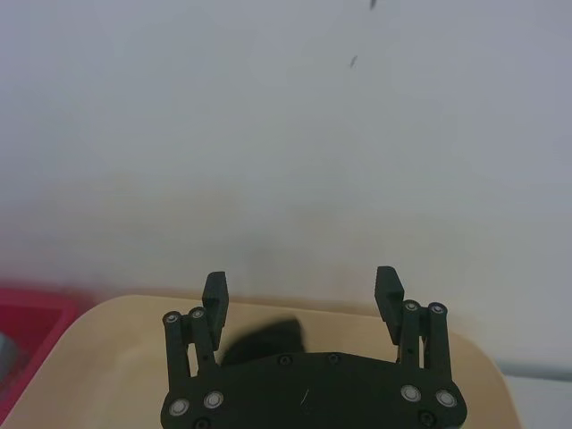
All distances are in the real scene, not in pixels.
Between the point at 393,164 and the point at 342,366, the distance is 13.4 cm.
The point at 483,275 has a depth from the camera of 26.5 cm.
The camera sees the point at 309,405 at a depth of 10.0 cm.
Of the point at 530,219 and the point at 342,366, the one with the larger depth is the point at 530,219.
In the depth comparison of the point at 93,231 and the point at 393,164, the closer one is the point at 393,164.
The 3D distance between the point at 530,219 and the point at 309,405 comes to 20.1 cm.
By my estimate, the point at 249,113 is 19.8 cm from the camera.
